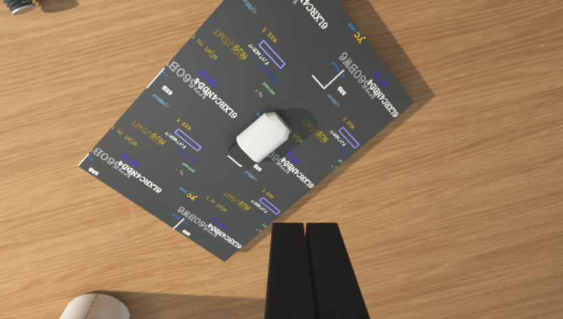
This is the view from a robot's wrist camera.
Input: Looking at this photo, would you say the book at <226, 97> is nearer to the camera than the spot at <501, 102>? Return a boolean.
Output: true
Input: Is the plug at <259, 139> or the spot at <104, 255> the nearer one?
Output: the plug at <259, 139>
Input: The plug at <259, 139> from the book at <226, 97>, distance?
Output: about 1.7 inches
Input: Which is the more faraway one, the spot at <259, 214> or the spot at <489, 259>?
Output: the spot at <489, 259>
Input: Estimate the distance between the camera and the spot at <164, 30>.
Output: about 9.2 inches
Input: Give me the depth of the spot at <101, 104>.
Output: about 10.0 inches
